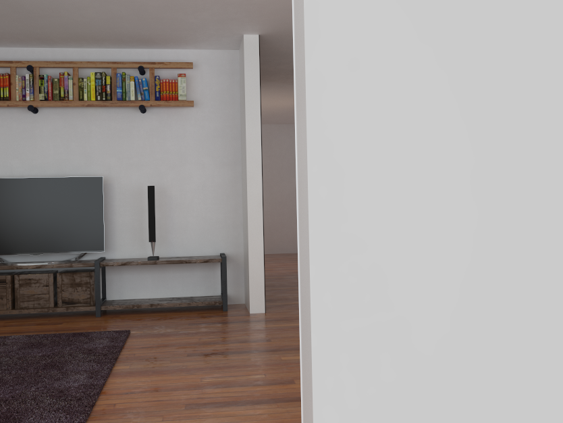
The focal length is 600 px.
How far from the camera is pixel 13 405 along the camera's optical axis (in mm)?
2937

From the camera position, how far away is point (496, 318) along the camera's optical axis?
99cm

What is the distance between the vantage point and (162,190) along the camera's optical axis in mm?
5796

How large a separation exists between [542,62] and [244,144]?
460cm

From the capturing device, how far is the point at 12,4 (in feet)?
14.4

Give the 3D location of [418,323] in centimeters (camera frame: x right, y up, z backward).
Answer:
(22, -18, -97)

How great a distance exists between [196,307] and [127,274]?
74cm

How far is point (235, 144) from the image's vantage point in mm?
5895

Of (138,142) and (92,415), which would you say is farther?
(138,142)

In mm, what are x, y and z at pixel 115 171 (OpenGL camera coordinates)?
(-1602, 387, -5729)

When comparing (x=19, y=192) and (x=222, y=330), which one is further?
(x=19, y=192)

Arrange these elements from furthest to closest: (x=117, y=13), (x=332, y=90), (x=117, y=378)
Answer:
(x=117, y=13), (x=117, y=378), (x=332, y=90)

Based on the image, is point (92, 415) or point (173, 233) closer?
point (92, 415)

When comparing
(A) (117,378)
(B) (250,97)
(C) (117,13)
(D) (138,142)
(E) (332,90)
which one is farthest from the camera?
(D) (138,142)

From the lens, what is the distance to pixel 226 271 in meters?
5.52

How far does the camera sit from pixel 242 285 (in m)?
5.92

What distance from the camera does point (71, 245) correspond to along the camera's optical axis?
5.49 meters

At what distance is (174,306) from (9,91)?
8.12 ft

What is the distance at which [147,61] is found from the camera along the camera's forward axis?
227 inches

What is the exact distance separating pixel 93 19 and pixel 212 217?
211 centimetres

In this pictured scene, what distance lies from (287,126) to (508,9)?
35.1 feet

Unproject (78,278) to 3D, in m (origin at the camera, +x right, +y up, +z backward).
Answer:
(-1.84, -0.61, -5.41)

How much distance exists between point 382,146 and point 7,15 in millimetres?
4591
